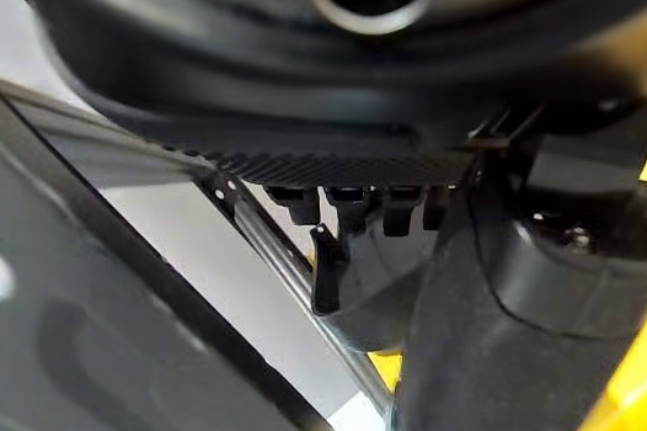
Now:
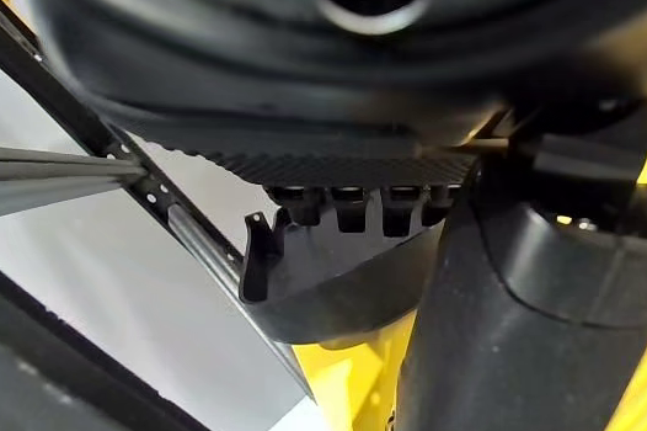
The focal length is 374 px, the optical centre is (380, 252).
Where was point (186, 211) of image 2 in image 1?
[252, 208]
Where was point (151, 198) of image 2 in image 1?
[220, 195]
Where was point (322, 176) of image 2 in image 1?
on the gripper
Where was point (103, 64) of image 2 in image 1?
on the gripper
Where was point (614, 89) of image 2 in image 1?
on the gripper
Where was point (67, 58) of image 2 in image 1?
on the gripper
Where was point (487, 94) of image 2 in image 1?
on the gripper
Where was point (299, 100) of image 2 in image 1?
on the gripper
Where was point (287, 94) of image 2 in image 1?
on the gripper
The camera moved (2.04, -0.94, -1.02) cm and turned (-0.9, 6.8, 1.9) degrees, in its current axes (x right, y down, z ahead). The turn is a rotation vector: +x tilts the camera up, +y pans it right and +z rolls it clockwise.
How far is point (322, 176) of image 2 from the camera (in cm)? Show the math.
Same point in image 1: it moves with the camera, so can't triangulate
Estimated depth ≈ 9.1 cm
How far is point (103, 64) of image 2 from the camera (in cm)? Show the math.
Same point in image 1: it moves with the camera, so can't triangulate
Estimated depth ≈ 4.9 cm
